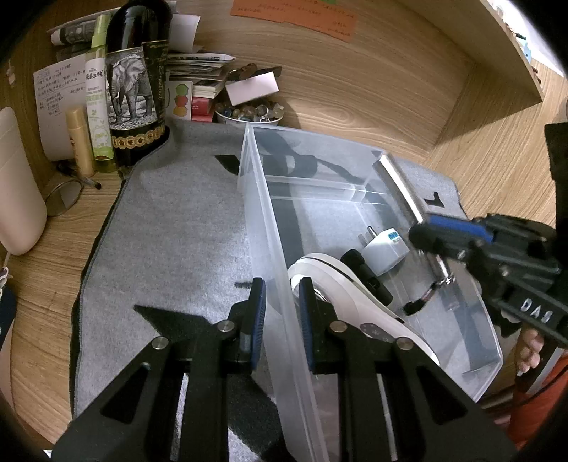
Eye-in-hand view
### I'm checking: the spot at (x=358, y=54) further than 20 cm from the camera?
Yes

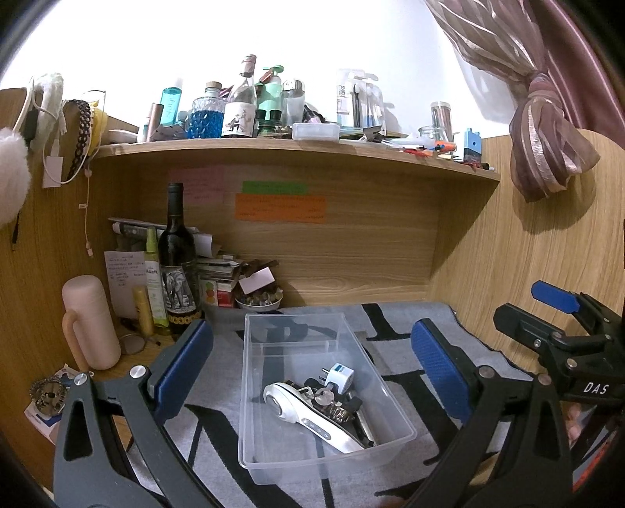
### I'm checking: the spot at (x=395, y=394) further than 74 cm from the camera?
No

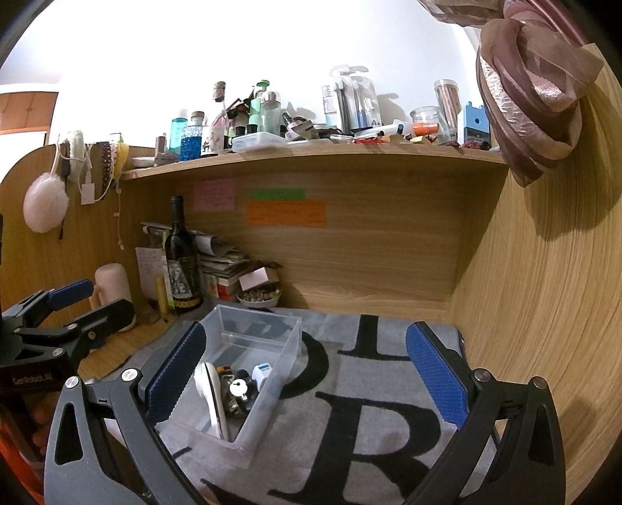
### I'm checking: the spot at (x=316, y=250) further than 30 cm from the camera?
Yes

